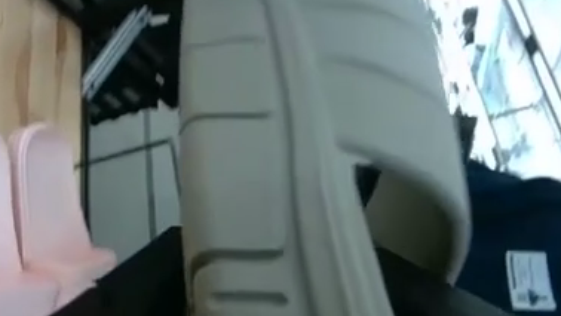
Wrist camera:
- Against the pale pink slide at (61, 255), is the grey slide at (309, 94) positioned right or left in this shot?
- right
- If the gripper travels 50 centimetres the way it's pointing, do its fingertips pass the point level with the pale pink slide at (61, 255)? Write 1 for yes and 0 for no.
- 1
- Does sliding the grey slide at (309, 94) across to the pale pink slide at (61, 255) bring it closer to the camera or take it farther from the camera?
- farther
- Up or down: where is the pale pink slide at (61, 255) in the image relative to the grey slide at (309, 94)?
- down
